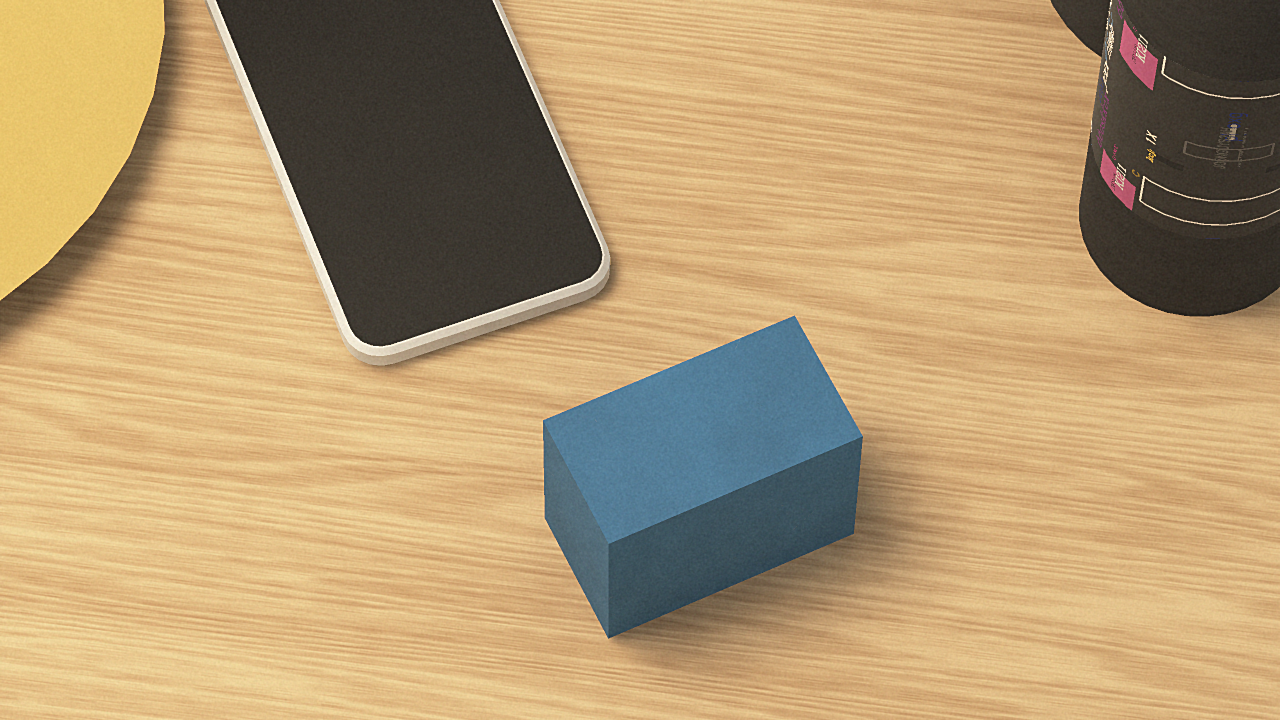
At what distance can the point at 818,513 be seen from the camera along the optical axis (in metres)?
1.328

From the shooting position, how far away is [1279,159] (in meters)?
1.315

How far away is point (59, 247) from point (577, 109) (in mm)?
143

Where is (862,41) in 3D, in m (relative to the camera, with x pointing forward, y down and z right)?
(1.419, -0.085, 0.059)

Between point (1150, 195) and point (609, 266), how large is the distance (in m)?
0.143

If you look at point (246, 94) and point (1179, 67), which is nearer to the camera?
point (1179, 67)

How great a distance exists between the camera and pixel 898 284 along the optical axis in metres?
1.383

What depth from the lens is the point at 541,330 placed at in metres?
1.375

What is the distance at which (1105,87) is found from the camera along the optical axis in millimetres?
1326

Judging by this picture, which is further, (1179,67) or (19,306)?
(19,306)

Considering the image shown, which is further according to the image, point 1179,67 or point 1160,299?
point 1160,299

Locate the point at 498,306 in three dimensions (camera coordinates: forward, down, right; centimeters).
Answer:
(136.9, -1.4, -3.6)

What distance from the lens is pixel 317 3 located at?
1413mm

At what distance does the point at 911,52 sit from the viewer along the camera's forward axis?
55.79 inches

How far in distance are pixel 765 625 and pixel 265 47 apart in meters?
0.210

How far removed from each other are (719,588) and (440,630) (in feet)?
0.232

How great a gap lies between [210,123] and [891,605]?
0.225 metres

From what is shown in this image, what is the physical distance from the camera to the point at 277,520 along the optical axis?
4.424 feet

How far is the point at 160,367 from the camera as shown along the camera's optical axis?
4.493 feet

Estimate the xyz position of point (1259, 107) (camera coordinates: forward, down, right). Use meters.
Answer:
(1.289, -0.061, 0.150)

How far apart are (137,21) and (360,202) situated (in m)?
0.079
